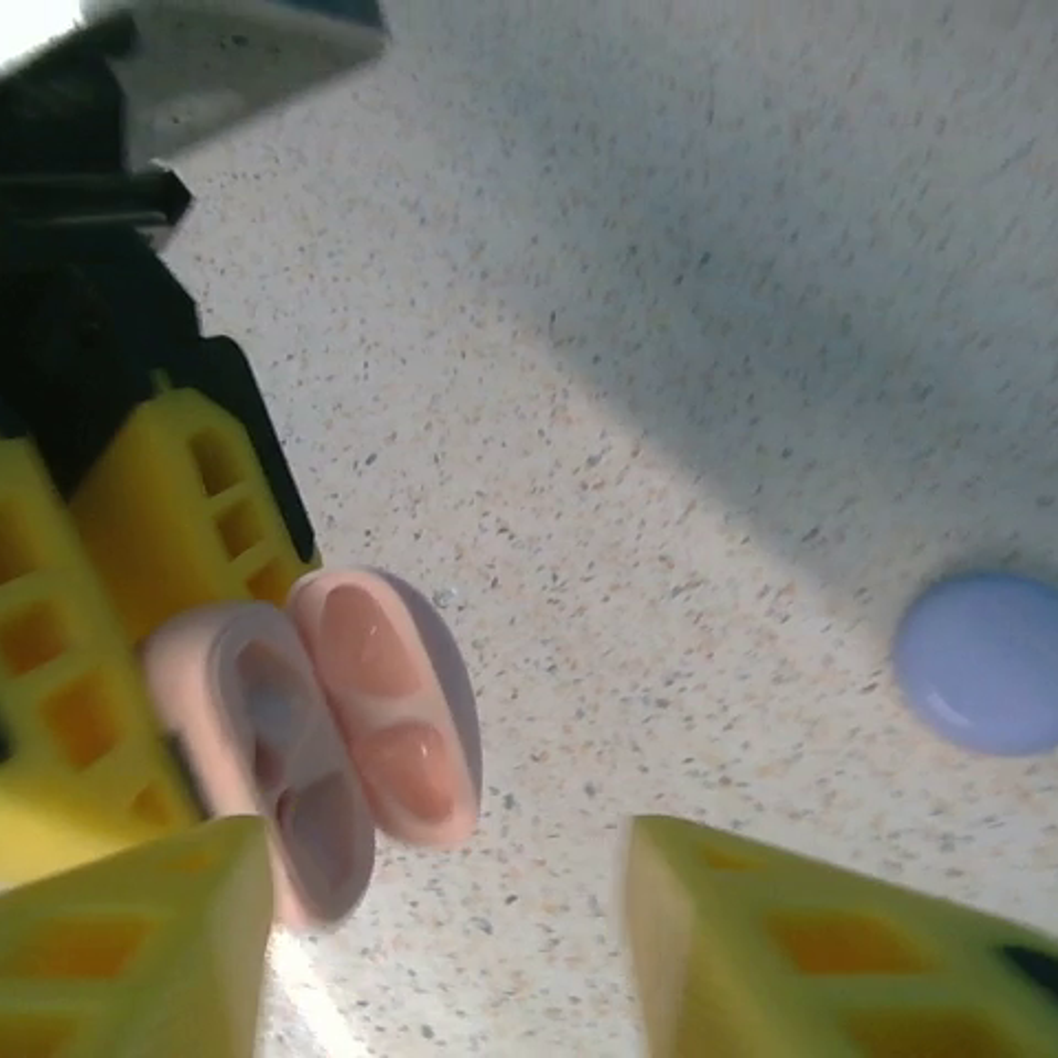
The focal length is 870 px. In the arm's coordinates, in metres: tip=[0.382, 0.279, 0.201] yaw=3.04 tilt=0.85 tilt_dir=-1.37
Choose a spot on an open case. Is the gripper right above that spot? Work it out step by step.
Open case: at (322, 739)
Spot straight below the gripper: (643, 845)
Error right in the image ≈ -0.025 m
Error up in the image ≈ 0.017 m
Image right, in the arm's axes = (cos(yaw), sin(yaw)) = (cos(3.04), sin(3.04)) = (-0.995, 0.101)
Image up, in the arm's axes = (-sin(yaw), cos(yaw)) = (-0.101, -0.995)
Move = error right · image right + error up · image up = -0.025 · (-0.995, 0.101) + 0.017 · (-0.101, -0.995) = (0.023, -0.019) m
Goal = tip + move = (0.382, 0.279) + (0.023, -0.019) = (0.405, 0.260) m
Length of the move = √(0.023² + (-0.019)²) = 0.030 m
Lined up (within 0.02 m)? 0.030 ≥ 0.02, so no
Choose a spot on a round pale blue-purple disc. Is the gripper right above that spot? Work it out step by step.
Round pale blue-purple disc: at (1001, 662)
Spot straight below the gripper: (643, 845)
Error right in the image ≈ 0.099 m
Error up in the image ≈ 0.045 m
Image right, in the arm's axes = (cos(yaw), sin(yaw)) = (cos(3.04), sin(3.04)) = (-0.995, 0.101)
Image up, in the arm's axes = (-sin(yaw), cos(yaw)) = (-0.101, -0.995)
Move = error right · image right + error up · image up = 0.099 · (-0.995, 0.101) + 0.045 · (-0.101, -0.995) = (-0.103, -0.035) m
Goal = tip + move = (0.382, 0.279) + (-0.103, -0.035) = (0.279, 0.244) m
Length of the move = √((-0.103)² + (-0.035)²) = 0.109 m
Lined up (within 0.02 m)? 0.109 ≥ 0.02, so no
